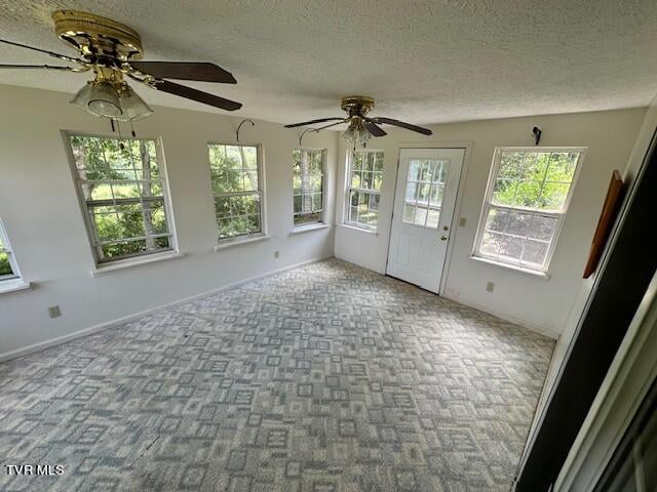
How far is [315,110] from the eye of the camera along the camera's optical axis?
8.75ft

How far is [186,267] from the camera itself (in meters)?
3.30

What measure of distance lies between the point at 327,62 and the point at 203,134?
7.41 feet

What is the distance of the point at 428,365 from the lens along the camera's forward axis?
2.47m

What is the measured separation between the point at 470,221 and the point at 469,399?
6.66ft

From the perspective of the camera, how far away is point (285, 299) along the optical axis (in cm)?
354

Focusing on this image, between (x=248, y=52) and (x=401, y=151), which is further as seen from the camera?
(x=401, y=151)

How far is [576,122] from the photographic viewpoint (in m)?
2.47

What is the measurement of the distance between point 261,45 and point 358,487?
7.77 feet

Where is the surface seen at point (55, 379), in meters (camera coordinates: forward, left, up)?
(2.16, 2.22, -1.09)

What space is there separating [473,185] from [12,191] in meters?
4.44

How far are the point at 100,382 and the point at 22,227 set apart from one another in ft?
4.79

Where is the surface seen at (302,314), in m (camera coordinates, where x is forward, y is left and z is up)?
(3.22, 0.32, -0.83)

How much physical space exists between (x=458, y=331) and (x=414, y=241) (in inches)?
55.6

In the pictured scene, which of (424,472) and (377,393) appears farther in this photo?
(377,393)

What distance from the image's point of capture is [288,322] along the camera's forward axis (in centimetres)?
304

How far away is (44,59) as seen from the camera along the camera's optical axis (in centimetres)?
148

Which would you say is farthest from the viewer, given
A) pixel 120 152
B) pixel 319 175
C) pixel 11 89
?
pixel 319 175

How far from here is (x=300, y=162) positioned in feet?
13.8

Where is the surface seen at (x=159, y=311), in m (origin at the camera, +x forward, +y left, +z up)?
(3.16, 2.01, -0.78)

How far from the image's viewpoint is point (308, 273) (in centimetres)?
442

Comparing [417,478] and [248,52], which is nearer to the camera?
[248,52]

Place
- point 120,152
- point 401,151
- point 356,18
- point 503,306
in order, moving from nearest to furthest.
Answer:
point 356,18
point 120,152
point 503,306
point 401,151
